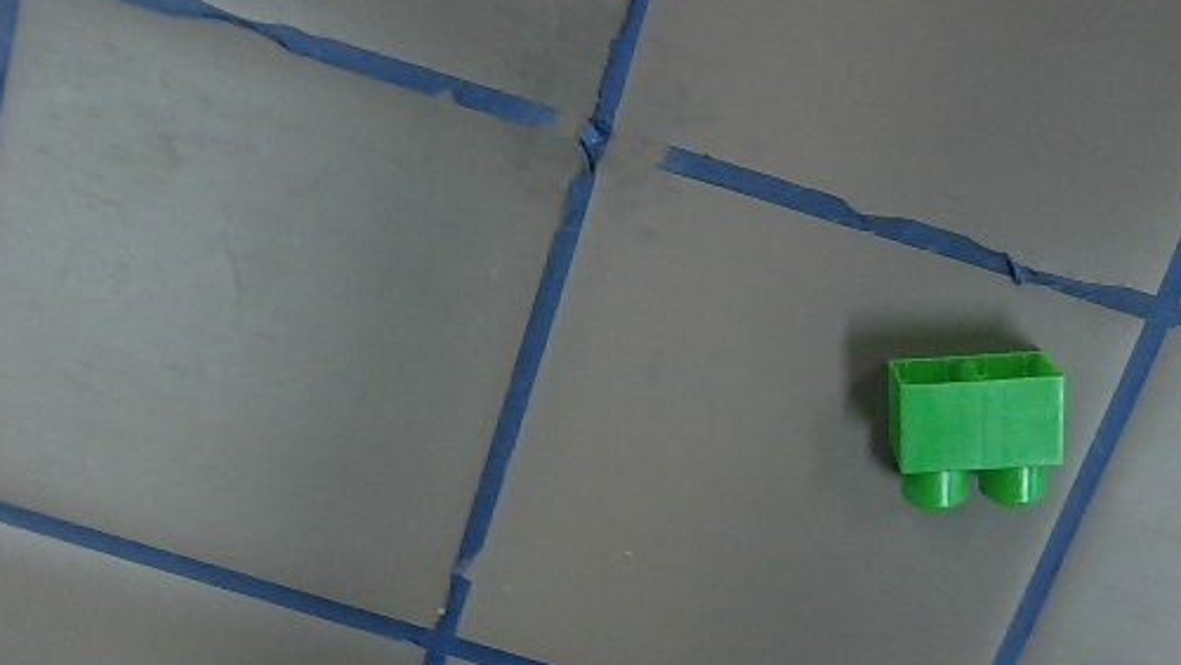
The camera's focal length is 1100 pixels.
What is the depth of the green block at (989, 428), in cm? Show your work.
Actual span ≈ 6.6 cm
Endpoints: (888, 432), (1065, 426)
Span in pixels = sqrt((1065 - 888)^2 + (432 - 426)^2) = 177 px
Depth = focal length * actual span / span in pixels = 1100 * 6.6 / 177 = 41.0 cm
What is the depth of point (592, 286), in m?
0.449
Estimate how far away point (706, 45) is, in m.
0.423
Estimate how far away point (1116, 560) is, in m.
0.468
